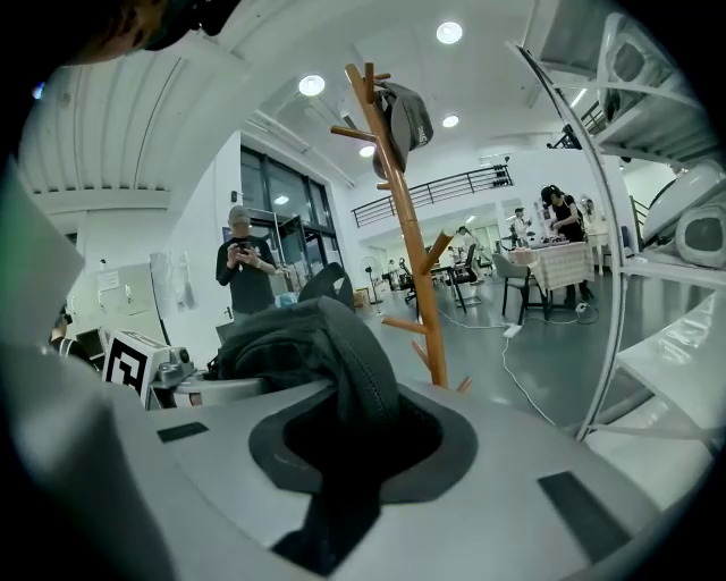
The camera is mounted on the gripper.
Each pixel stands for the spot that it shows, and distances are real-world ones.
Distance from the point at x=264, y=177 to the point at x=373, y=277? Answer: roughly 413.0 cm
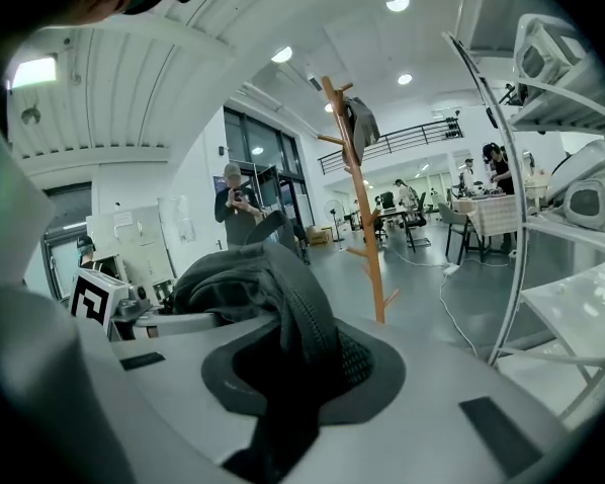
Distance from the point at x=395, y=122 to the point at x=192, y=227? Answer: roughly 699.8 cm
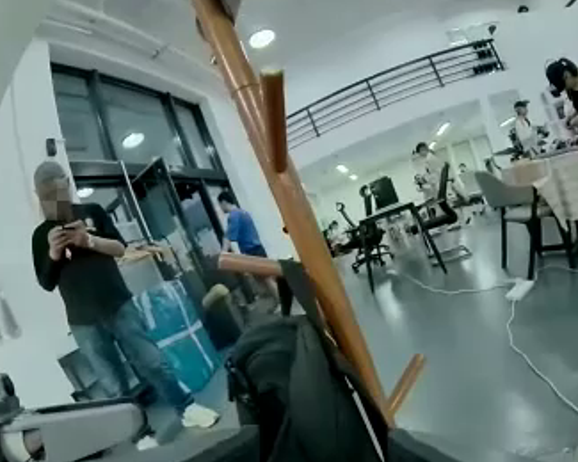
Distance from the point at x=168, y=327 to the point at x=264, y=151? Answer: roughly 204.5 cm
